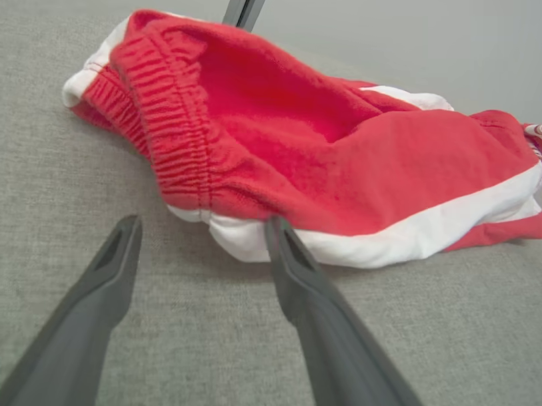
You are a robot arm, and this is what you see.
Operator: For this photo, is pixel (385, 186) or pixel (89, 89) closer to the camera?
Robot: pixel (89, 89)
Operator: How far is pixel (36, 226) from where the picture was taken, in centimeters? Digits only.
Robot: 11.4
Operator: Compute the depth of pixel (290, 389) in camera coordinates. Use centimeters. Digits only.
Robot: 12.8
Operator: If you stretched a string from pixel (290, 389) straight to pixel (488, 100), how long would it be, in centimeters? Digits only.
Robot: 106.2
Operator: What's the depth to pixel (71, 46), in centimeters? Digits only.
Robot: 19.4
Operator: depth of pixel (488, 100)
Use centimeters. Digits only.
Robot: 95.7
